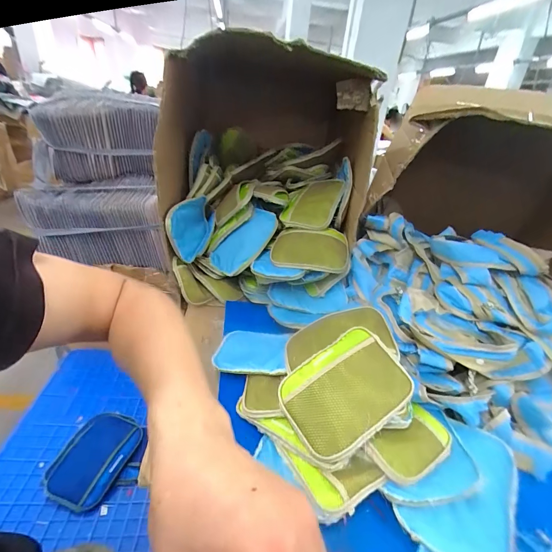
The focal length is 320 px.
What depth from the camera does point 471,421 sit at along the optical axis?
506 mm

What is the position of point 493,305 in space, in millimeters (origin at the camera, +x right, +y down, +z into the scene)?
(414, 57, 607)

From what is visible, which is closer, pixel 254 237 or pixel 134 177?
pixel 254 237

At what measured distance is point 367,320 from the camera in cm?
55.4

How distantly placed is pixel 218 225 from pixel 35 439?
69.9 centimetres

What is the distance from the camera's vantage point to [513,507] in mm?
429

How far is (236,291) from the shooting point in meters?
0.828

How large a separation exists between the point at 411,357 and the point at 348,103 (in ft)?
1.891

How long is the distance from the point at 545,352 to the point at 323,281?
1.427ft

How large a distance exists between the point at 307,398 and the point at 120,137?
39.07 inches

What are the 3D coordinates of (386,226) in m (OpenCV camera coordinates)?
(0.262, -0.118, 0.756)

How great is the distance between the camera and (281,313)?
746 mm

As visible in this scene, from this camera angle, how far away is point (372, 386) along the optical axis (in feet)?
1.588

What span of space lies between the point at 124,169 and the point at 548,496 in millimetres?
1285

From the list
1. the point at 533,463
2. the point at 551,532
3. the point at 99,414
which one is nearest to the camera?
the point at 551,532

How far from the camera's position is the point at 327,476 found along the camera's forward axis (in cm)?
42.6

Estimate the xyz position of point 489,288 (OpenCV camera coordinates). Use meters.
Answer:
(0.432, 0.025, 0.642)

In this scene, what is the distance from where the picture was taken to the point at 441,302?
626 millimetres

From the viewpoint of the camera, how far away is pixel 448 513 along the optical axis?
415 millimetres

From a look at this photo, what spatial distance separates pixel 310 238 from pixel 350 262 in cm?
11.6

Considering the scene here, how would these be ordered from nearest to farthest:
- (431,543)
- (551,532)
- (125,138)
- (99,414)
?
(431,543), (551,532), (99,414), (125,138)

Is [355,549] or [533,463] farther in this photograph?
[533,463]

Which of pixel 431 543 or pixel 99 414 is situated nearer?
pixel 431 543
